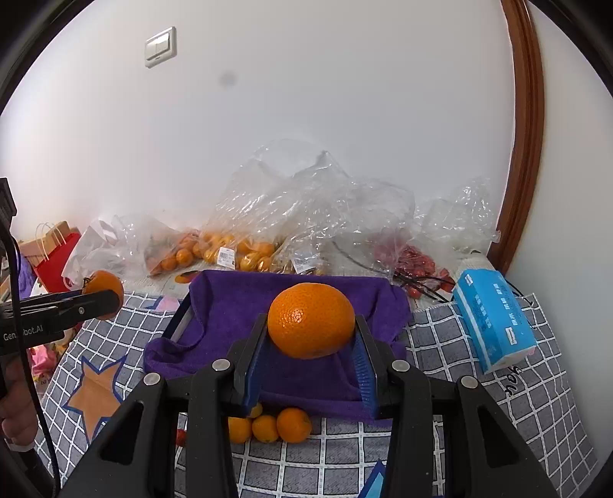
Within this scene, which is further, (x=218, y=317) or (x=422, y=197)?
(x=422, y=197)

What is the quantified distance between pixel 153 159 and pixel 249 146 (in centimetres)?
25.7

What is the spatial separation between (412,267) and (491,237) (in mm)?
179

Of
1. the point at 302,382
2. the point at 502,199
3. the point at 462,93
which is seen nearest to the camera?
the point at 302,382

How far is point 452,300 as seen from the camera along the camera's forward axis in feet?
1.13

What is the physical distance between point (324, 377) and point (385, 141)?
0.41m

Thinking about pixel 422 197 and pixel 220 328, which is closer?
pixel 220 328

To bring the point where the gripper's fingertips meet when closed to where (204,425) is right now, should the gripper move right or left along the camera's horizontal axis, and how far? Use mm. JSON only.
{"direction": "left", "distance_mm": 29}

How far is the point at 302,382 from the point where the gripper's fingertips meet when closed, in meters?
0.18

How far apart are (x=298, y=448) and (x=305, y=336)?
0.672ft

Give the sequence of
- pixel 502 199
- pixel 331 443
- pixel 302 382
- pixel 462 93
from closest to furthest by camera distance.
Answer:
pixel 331 443, pixel 302 382, pixel 462 93, pixel 502 199

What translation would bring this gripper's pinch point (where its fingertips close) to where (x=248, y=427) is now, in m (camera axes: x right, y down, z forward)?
(-0.069, 0.144, 0.074)

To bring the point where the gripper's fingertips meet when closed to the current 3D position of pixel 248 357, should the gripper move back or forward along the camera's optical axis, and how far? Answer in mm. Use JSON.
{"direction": "back", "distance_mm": 52}

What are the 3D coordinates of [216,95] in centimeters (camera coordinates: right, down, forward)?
(-18.8, -32.9, 35.9)

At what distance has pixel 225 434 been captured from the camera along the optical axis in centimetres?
4.7

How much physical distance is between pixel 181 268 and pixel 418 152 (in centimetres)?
55.8

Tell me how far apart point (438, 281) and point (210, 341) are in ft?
1.27

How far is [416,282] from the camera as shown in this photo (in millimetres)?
372

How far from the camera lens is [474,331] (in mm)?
270

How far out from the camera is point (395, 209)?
0.29 metres

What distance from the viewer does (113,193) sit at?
1.612 feet

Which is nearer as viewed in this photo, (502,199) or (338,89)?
(338,89)

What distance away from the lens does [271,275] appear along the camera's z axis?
1.277 feet

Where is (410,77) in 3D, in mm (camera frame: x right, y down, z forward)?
(185, -341, 312)

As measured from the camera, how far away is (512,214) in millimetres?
402

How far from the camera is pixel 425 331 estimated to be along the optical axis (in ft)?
1.01

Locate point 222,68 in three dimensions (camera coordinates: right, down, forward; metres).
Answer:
(-0.175, -0.378, 0.323)
